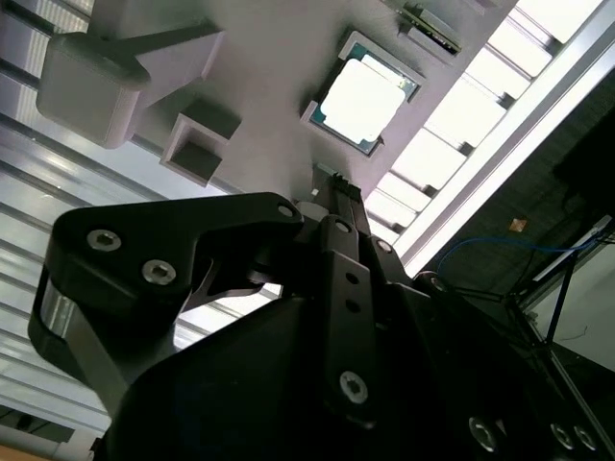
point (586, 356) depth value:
1.35 m
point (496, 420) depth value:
0.07 m
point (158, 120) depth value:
0.27 m
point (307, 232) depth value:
0.12 m
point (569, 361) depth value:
1.42 m
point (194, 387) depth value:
0.06 m
